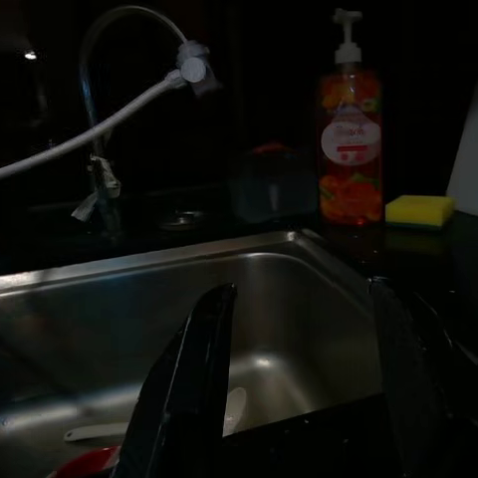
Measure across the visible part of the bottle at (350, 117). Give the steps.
Physical span ≈ 8.3 cm
Opposite edges: (319, 117), (381, 117)
Span in the image = 381 − 319 = 62 px
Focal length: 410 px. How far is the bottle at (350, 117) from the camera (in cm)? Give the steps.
Distance from the camera = focal length × physical span ÷ span in the image = 410 × 8.3 ÷ 62 = 54.9 cm
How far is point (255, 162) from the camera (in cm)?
62.5
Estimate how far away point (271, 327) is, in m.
0.630
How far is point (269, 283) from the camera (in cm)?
61.4
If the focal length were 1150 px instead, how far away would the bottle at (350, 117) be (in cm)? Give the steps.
Distance from the camera = focal length × physical span ÷ span in the image = 1150 × 8.3 ÷ 62 = 154.0 cm
